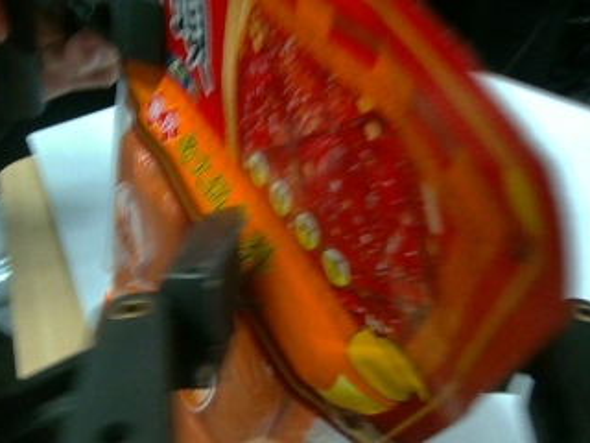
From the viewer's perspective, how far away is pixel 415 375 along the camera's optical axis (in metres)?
0.091

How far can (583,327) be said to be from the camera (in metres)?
0.069

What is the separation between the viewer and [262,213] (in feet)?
0.375

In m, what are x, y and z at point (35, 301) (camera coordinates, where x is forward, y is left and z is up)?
(0.319, 0.209, -0.065)

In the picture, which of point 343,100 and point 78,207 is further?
point 78,207

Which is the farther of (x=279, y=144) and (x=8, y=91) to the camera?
(x=8, y=91)

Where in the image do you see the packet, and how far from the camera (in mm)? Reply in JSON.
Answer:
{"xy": [389, 185], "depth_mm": 84}

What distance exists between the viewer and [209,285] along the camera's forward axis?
0.072 m

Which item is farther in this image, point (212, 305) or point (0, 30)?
point (0, 30)

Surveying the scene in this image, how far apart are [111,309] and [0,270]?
1493mm

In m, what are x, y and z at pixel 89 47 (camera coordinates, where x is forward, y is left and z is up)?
(0.184, 0.096, 0.081)

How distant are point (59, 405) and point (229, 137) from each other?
8.1 cm

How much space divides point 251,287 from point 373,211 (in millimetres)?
43

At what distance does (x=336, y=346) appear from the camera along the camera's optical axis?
0.101 m

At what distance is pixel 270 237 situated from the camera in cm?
10.9

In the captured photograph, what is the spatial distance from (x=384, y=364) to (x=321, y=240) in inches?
1.29

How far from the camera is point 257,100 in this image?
0.352ft

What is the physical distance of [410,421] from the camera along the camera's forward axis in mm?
96
